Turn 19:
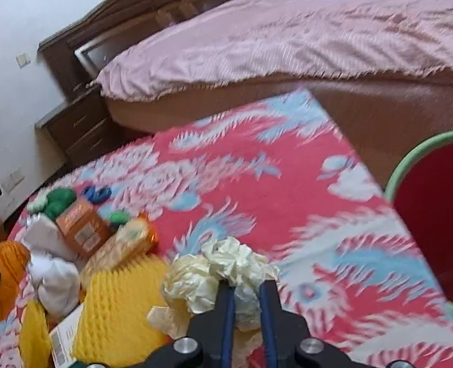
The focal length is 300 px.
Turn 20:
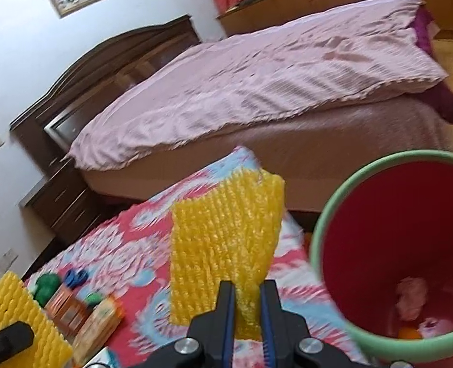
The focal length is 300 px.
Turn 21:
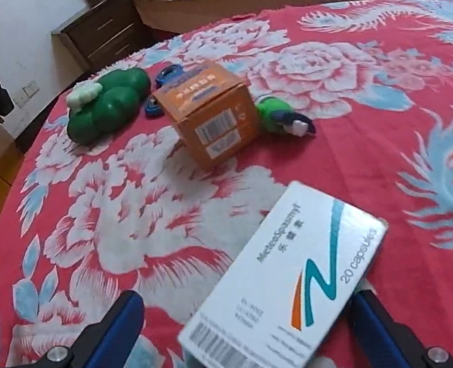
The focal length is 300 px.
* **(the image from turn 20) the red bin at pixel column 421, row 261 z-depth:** 37.9 centimeters
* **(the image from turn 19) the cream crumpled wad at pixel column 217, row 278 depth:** 11.9 centimeters
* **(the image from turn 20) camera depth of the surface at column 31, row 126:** 180.5 centimeters
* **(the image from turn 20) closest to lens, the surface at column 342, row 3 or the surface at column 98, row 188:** the surface at column 98, row 188
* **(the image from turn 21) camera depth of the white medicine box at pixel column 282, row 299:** 10.5 centimeters
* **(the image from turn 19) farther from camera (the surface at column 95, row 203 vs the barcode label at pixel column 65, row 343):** the surface at column 95, row 203
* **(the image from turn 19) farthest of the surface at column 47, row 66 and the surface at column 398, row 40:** the surface at column 47, row 66
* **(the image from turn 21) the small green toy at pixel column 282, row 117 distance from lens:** 16.2 centimeters
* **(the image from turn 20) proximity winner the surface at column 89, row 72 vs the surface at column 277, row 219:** the surface at column 277, row 219
